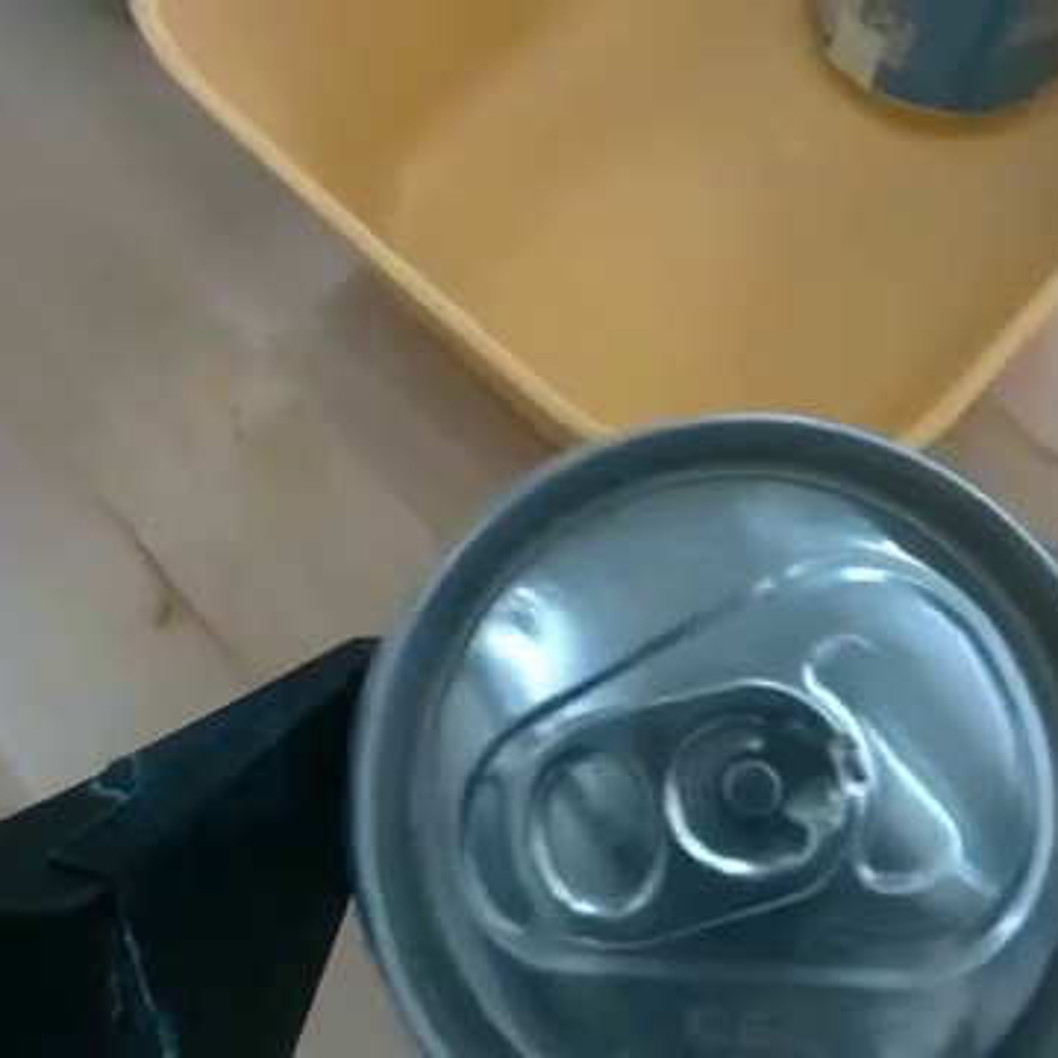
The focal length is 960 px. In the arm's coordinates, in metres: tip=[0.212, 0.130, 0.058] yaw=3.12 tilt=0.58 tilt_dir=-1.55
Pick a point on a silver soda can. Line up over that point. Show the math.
Silver soda can: pixel (747, 780)
Going straight down, the gripper lands at: (747, 690)
Error right in the picture ≈ -0.002 m
Error up in the picture ≈ -0.009 m
Picture right, in the arm's axes = (cos(yaw), sin(yaw)) = (cos(3.12), sin(3.12)) = (-1.000, 0.022)
Picture up, in the arm's axes = (-sin(yaw), cos(yaw)) = (-0.022, -1.000)
Move = error right * picture right + error up * picture up = -0.002 * (-1.000, 0.022) + (-0.009) * (-0.022, -1.000) = (0.002, 0.009) m
New position = tip + move = (0.212, 0.130) + (0.002, 0.009) = (0.214, 0.139) m
Distance to move = sqrt(0.002^2 + 0.009^2) = 0.009 m
Lined up before moving (within 0.02 m)? 0.009 < 0.02, so yes
